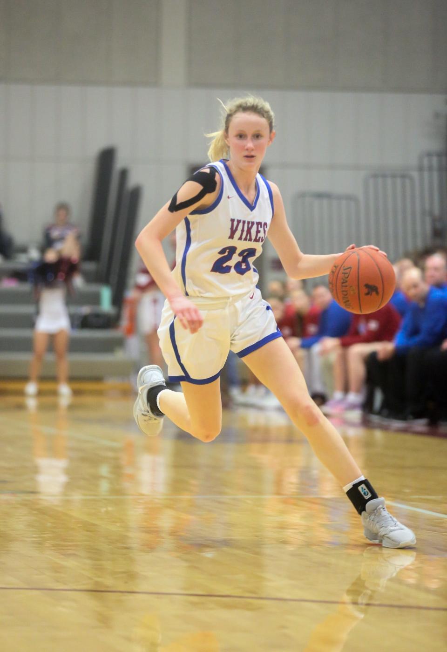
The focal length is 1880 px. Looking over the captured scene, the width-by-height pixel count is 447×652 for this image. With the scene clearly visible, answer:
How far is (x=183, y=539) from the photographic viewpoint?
624 cm

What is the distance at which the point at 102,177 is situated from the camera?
27766 mm

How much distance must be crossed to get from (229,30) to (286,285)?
6.98 meters

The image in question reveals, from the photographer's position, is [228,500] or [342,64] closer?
[228,500]

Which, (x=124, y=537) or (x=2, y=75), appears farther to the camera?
(x=2, y=75)

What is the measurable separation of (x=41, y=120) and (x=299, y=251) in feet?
71.4

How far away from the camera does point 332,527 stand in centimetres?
666

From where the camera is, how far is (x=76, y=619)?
429 cm

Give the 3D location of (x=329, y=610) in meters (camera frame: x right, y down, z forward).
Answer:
(0.25, 0.68, 4.48)

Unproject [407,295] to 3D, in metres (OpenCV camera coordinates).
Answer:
(1.46, -0.24, 14.98)

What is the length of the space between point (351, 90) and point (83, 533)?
23502 mm

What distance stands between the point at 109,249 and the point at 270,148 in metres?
3.07

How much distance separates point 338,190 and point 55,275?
9.55 meters

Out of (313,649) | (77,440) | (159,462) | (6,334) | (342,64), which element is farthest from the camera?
(342,64)

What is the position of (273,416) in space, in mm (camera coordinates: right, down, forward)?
(452, 821, 17141)

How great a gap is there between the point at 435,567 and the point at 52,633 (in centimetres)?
168

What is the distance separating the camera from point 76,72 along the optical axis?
28.5m

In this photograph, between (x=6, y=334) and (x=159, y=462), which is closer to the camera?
(x=159, y=462)

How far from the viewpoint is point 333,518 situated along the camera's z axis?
23.0 ft

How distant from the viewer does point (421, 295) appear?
14.9m

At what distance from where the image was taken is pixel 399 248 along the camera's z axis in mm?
28156

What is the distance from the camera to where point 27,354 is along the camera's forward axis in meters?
24.5

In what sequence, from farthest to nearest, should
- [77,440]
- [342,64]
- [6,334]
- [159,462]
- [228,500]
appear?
[342,64], [6,334], [77,440], [159,462], [228,500]
